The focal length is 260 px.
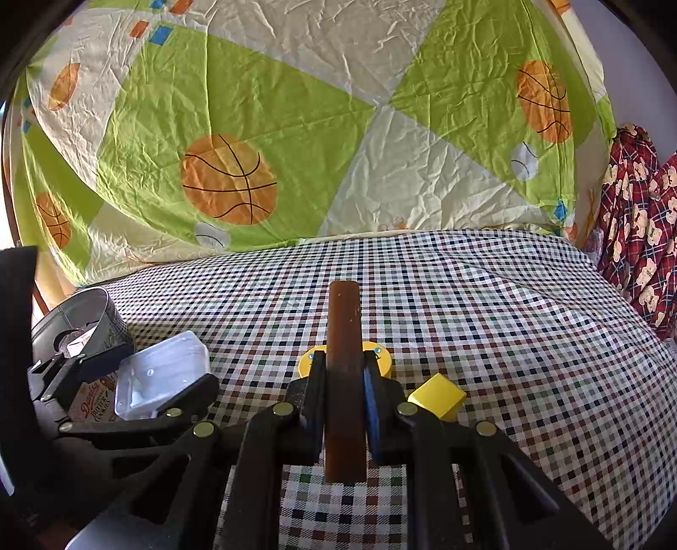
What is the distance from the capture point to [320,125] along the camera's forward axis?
305 millimetres

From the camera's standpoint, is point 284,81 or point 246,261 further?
point 246,261

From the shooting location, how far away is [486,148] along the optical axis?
316mm

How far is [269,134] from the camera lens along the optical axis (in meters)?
0.306

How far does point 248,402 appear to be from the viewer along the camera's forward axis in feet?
0.587

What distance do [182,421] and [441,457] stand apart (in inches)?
4.15

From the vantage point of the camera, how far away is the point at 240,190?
1.155 feet

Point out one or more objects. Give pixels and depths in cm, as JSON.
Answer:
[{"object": "brown comb", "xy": [345, 339], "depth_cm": 11.5}]

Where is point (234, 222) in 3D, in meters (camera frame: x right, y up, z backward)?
(-0.174, 0.112, -0.388)

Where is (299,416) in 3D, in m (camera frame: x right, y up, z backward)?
(-0.013, -0.040, -0.075)

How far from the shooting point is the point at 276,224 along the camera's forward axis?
395mm

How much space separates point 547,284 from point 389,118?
1.023ft

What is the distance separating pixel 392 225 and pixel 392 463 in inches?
15.17

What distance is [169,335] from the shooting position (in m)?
0.254

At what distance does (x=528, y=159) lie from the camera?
0.312 metres

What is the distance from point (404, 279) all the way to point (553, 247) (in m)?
0.270

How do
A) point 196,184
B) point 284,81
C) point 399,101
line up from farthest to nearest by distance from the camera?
1. point 196,184
2. point 399,101
3. point 284,81

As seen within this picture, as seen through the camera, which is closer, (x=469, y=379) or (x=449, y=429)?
(x=449, y=429)
